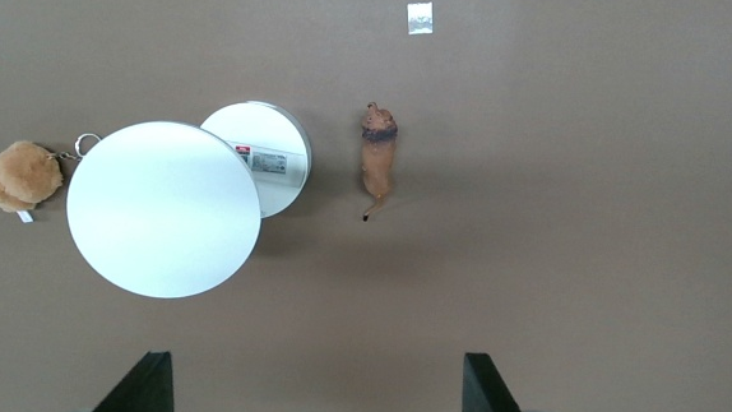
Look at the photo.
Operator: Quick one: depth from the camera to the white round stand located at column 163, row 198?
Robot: Roughly 307 millimetres from the viewpoint.
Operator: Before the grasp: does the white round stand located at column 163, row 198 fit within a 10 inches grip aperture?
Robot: Yes.
